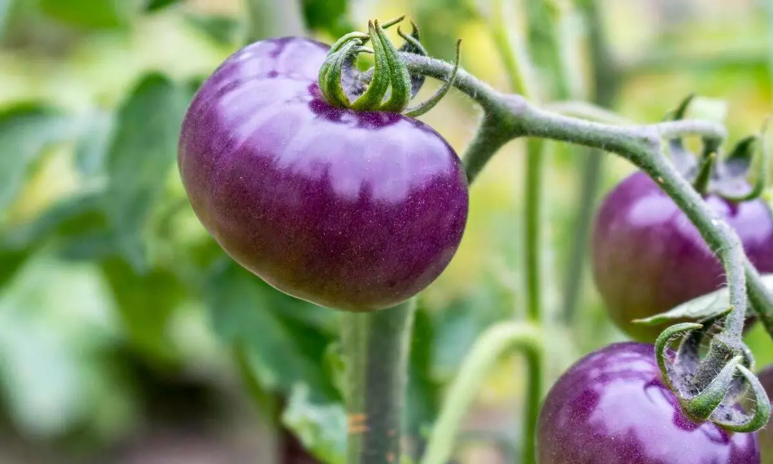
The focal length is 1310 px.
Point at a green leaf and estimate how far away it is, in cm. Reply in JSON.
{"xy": [142, 160], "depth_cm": 43.1}
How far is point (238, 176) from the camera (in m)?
0.30
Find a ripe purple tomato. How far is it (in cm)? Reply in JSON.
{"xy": [319, 183], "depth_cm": 29.5}
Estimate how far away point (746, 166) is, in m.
0.38
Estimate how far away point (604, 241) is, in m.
0.38
